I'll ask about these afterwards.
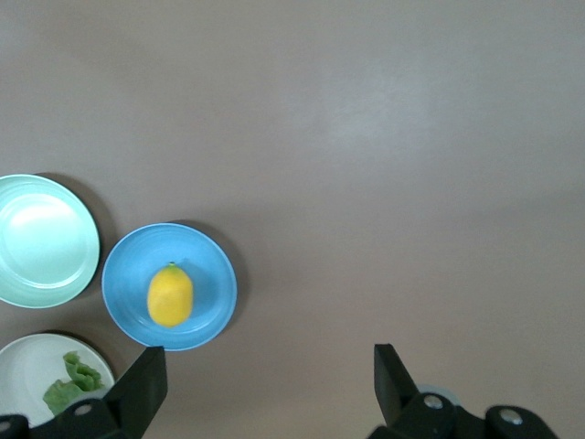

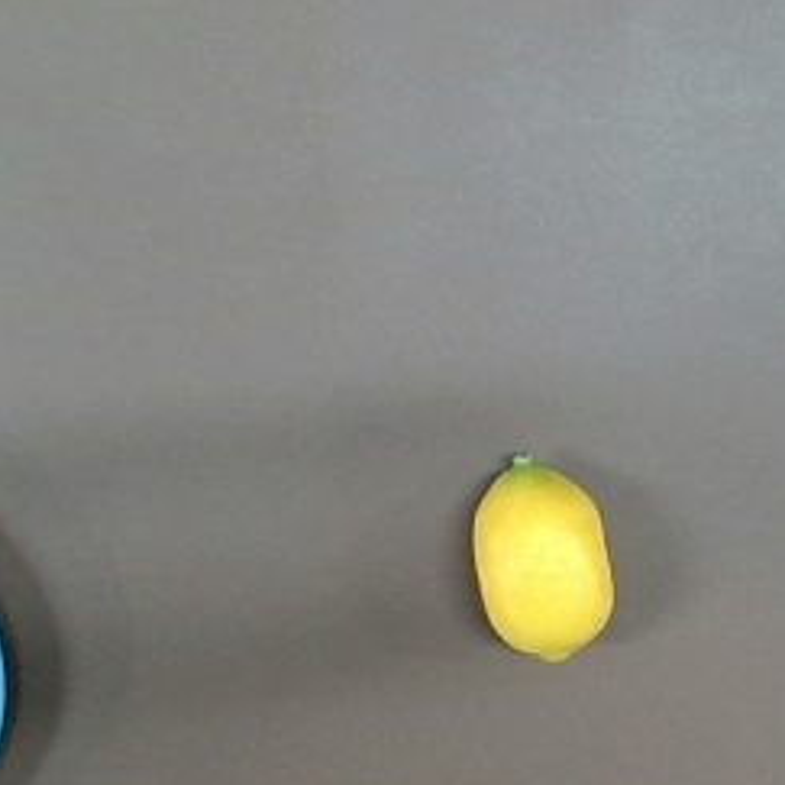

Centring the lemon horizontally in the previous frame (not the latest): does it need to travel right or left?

Right

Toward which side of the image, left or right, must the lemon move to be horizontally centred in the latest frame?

Left

